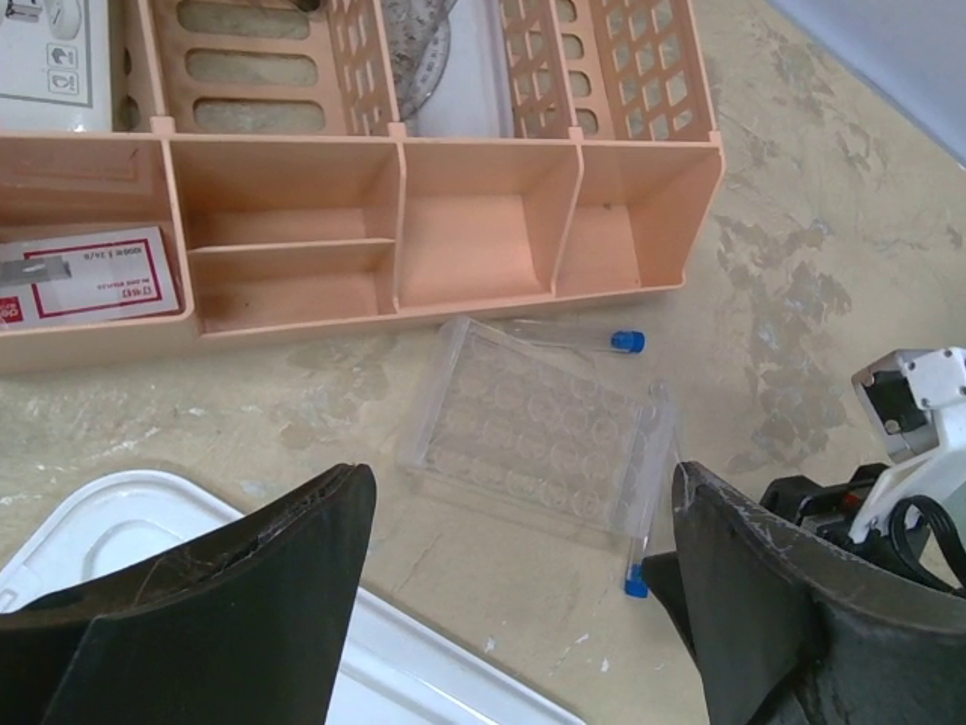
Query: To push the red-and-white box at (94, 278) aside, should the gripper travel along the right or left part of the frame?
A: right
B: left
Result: B: left
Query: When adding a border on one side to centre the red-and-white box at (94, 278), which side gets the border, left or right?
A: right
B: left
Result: B: left
